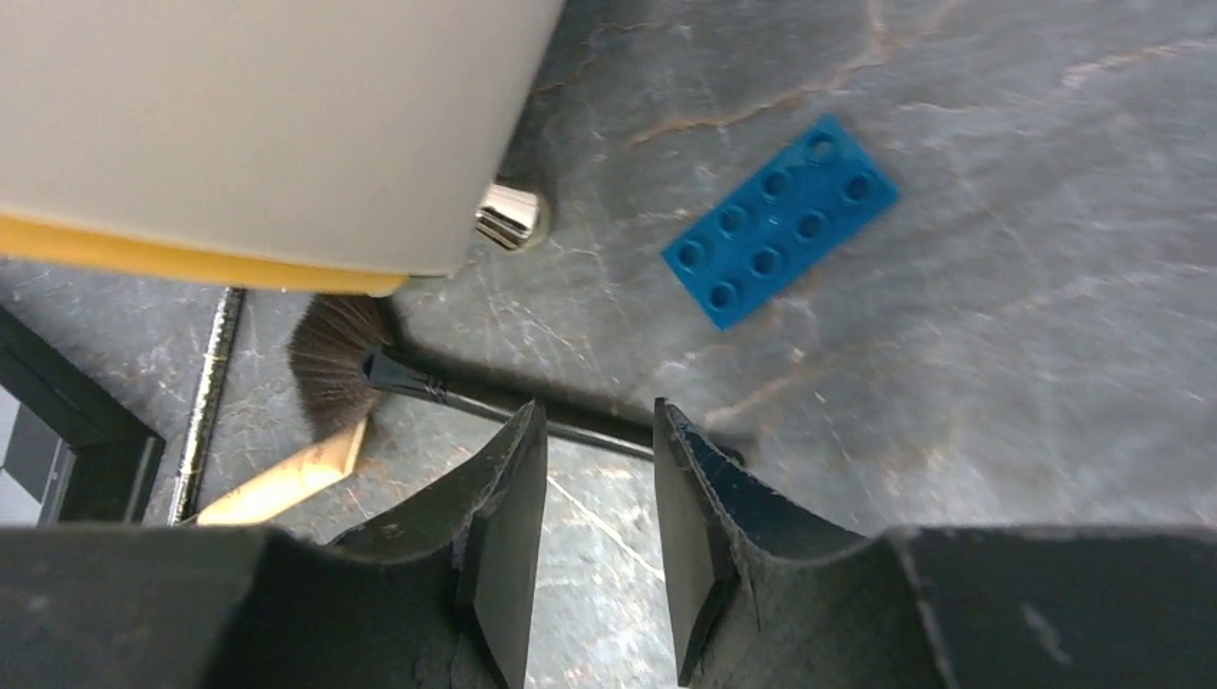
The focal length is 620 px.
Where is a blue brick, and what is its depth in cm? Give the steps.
Pixel: (800, 207)
Opposite edges: (693, 295), (866, 154)
Size in pixels = √((866 - 693)² + (295 - 154)²) = 223 px
Real size ≈ 6.3 cm
Depth = focal length · real size / size in pixels = 620 · 6.3 / 223 = 17.5 cm
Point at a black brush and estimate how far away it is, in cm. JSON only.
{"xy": [352, 365], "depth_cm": 24.3}
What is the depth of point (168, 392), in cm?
30.6
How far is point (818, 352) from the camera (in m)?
0.19
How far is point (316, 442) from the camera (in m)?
0.25
